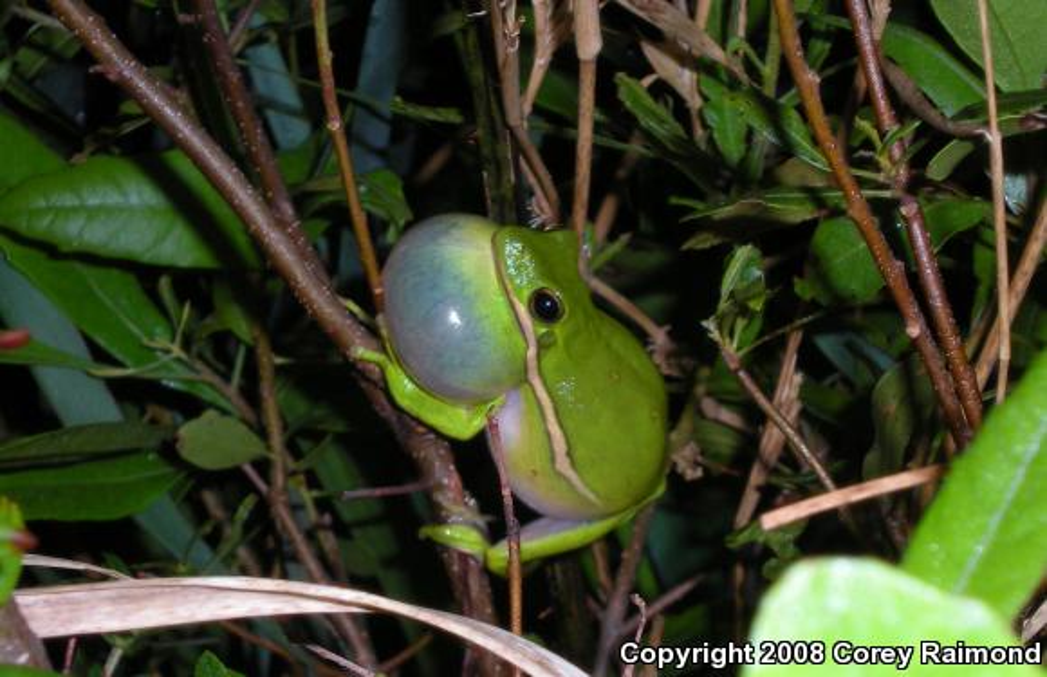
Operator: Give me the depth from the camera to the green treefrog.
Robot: about 262 mm
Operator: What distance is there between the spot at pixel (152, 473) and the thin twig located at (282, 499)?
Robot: about 22 mm
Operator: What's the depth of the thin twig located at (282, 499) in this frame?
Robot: about 274 mm
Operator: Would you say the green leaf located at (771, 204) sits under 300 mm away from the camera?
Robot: yes
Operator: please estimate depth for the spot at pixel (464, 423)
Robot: about 247 mm
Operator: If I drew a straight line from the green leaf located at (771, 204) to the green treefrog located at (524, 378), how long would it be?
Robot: about 60 mm
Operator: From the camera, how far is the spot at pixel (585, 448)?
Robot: about 263 mm
